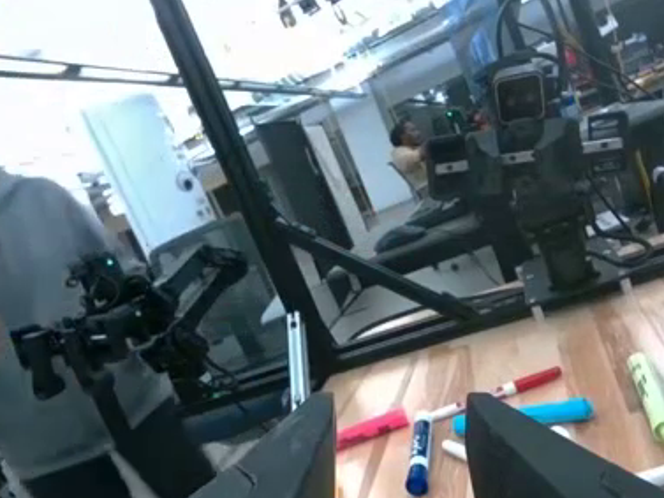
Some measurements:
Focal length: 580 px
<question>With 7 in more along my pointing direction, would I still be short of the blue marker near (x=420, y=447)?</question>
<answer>yes</answer>
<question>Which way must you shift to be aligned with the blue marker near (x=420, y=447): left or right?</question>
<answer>Right, I think.</answer>
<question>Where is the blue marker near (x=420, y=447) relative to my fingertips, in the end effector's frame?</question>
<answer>Move 2.1 in to the right, 9.0 in down and 13.1 in forward.</answer>
